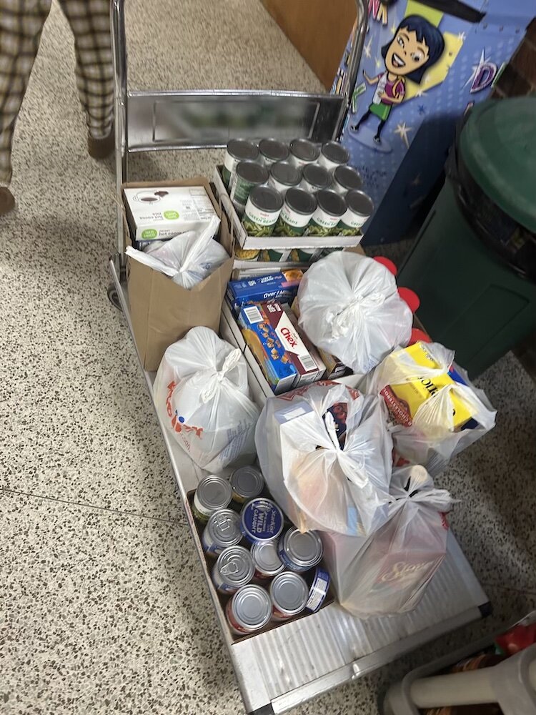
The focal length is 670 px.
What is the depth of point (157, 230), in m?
1.416
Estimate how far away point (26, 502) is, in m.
1.444
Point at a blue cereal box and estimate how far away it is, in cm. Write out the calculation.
Position in the image: (267, 348)
Opposite edges: (245, 305), (288, 389)
Apparent size = sqrt((288 - 245)**2 + (389 - 305)**2) = 94 px
True size ~ 19.9 cm
Depth = focal length * true size / apparent size = 670 * 19.9 / 94 = 141.8 cm
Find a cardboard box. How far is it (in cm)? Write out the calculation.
Position in the image: (170, 298)
Opposite edges: (150, 370), (207, 181)
Apparent size = sqrt((207 - 150)**2 + (370 - 181)**2) = 197 px
True size ~ 42.5 cm
Depth = focal length * true size / apparent size = 670 * 42.5 / 197 = 144.5 cm
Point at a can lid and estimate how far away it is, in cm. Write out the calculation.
Position in the image: (289, 593)
Opposite edges: (284, 571), (294, 615)
Apparent size = sqrt((294 - 284)**2 + (615 - 571)**2) = 45 px
True size ~ 8.8 cm
Depth = focal length * true size / apparent size = 670 * 8.8 / 45 = 131.0 cm
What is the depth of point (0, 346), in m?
1.640
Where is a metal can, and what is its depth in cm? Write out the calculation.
Position in the image: (262, 211)
Opposite edges: (254, 235), (270, 186)
Apparent size = sqrt((270 - 254)**2 + (235 - 186)**2) = 52 px
True size ~ 10.6 cm
Depth = focal length * true size / apparent size = 670 * 10.6 / 52 = 136.6 cm
